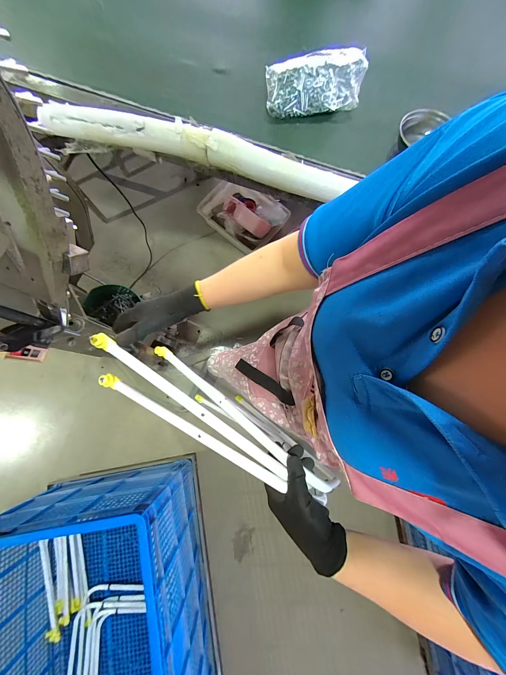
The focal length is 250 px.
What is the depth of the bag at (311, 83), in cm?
69.0
